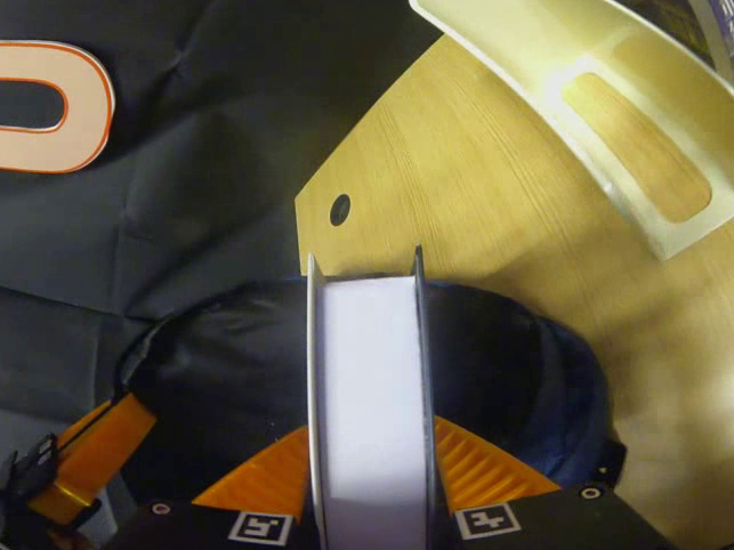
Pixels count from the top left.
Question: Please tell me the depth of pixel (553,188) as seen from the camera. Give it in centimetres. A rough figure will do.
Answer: 30 centimetres.

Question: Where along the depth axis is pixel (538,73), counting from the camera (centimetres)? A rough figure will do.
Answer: I'd estimate 27 centimetres.

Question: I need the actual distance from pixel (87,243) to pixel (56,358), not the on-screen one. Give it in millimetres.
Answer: Straight line: 262 millimetres.

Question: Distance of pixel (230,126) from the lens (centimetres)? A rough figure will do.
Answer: I'd say 47 centimetres.

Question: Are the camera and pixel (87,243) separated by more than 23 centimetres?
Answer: Yes.

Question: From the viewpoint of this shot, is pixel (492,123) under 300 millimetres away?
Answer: No.

